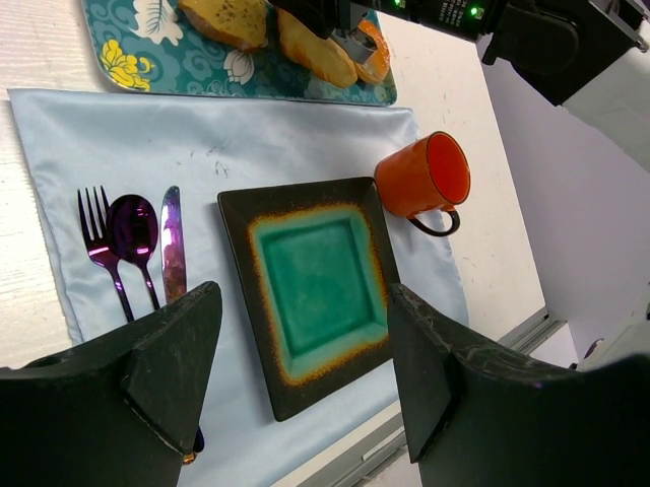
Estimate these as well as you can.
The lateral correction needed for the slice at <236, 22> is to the left.
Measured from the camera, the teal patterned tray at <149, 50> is 349 mm away.
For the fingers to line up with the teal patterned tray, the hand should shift 145 mm to the left.
